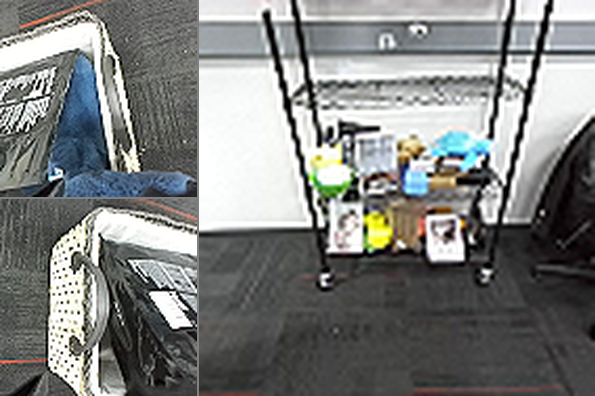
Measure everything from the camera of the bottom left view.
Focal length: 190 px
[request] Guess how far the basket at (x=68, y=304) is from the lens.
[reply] 32 centimeters
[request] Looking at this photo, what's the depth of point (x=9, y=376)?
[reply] 35 centimeters
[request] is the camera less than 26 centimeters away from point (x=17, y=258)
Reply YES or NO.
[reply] NO
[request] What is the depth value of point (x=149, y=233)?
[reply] 35 centimeters
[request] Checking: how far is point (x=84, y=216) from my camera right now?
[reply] 46 centimeters
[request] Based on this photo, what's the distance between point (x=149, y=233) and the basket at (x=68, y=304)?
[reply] 19 centimeters
